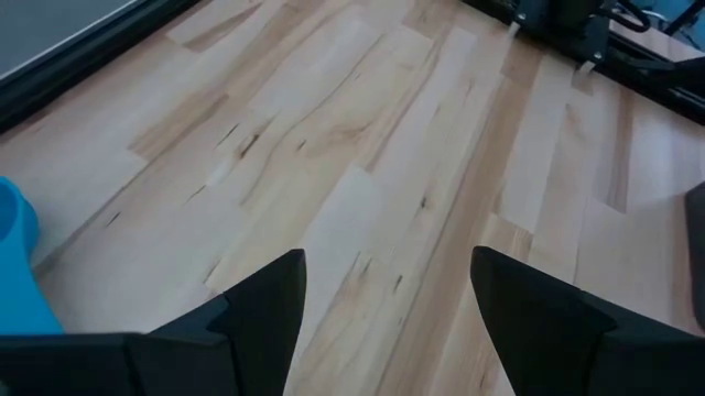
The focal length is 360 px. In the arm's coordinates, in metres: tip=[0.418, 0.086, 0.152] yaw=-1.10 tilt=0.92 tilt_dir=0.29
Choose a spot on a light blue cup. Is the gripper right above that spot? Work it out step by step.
Light blue cup: pixel (28, 319)
Going straight down, the gripper lands at: (319, 347)
Offset right in the picture ~ -0.160 m
Offset up in the picture ~ 0.003 m
Picture right, in the arm's axes = (cos(yaw), sin(yaw)) = (cos(-1.10), sin(-1.10)) = (0.454, -0.891)
Picture up, in the arm's axes = (-sin(yaw), cos(yaw)) = (0.891, 0.454)
Move = offset right * picture right + offset up * picture up = -0.160 * (0.454, -0.891) + 0.003 * (0.891, 0.454) = (-0.070, 0.144) m
New position = tip + move = (0.418, 0.086) + (-0.070, 0.144) = (0.348, 0.230) m
Distance to move = sqrt((-0.070)**2 + 0.144**2) = 0.160 m
Lined up (within 0.02 m)? 0.160 >= 0.02, so no
